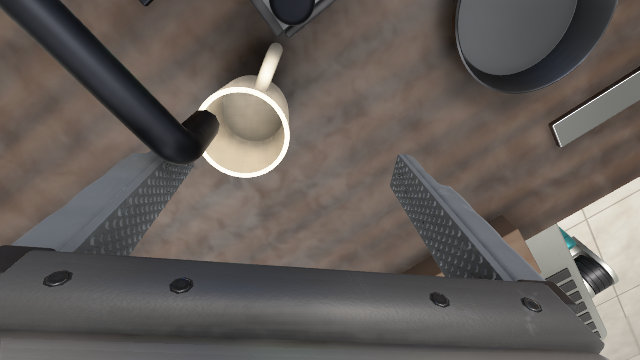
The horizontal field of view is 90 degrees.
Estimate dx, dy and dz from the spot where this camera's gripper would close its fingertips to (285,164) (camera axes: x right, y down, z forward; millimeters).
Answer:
(-25, -5, 159)

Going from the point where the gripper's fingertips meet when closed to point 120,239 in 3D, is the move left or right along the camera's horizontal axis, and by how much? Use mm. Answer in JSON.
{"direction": "left", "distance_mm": 57}

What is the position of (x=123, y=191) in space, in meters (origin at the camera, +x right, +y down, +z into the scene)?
(-0.073, 0.004, 0.120)

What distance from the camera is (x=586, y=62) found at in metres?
0.342

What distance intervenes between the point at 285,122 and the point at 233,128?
0.338 feet

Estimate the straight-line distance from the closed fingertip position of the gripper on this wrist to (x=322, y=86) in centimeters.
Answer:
15.1

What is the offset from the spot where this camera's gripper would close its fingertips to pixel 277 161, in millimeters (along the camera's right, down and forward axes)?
(-22, -3, 63)

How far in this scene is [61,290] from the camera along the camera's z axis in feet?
0.206

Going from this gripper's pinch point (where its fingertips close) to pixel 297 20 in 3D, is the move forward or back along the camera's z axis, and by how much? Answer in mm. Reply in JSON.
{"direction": "back", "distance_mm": 25}

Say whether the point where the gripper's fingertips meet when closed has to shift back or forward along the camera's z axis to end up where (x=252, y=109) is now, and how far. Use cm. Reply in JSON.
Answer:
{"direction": "forward", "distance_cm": 12.3}

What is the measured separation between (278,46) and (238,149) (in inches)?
4.25

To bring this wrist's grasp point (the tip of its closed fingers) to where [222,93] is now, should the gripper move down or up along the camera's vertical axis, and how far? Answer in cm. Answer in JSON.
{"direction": "up", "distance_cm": 5.3}

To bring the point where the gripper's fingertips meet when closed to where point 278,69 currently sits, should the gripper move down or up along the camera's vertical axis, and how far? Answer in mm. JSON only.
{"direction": "up", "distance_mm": 98}

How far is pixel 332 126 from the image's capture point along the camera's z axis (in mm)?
351

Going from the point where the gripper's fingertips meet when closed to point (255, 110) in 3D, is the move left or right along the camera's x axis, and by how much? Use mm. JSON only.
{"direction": "left", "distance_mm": 52}

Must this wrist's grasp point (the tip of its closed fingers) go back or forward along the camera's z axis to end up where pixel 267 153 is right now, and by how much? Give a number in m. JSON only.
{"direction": "forward", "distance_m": 0.097}

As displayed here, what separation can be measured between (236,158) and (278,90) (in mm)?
78

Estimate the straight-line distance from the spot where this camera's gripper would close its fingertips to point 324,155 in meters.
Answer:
0.160

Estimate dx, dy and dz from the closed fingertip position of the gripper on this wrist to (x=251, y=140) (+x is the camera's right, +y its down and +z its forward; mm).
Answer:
(-59, -29, 138)

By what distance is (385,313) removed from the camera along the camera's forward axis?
69 millimetres
